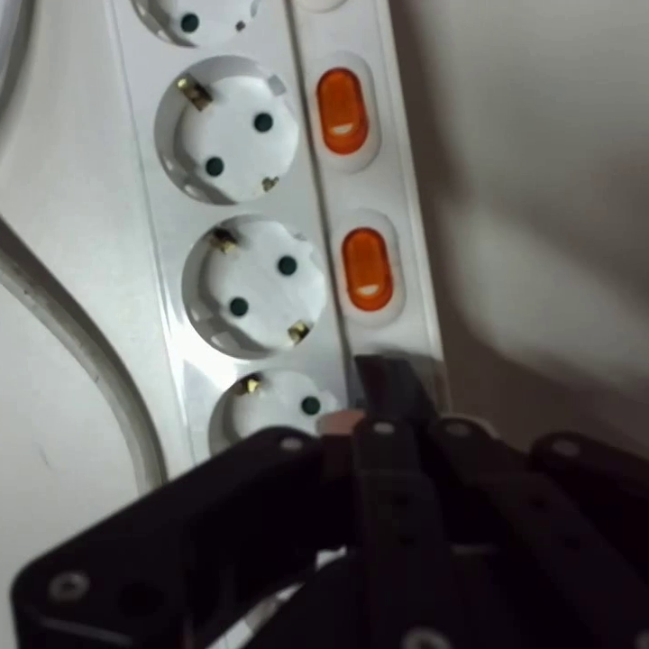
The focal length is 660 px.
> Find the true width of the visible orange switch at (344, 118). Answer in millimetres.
My estimate is 12 mm.
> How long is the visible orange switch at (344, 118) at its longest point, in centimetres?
Best guess, 2.3 cm.
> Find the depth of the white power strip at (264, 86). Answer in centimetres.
18.7 cm, roughly.
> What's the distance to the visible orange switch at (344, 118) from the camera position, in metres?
Roughly 0.176 m from the viewpoint.
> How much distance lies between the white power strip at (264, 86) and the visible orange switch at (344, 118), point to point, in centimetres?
They're about 2.7 cm apart.
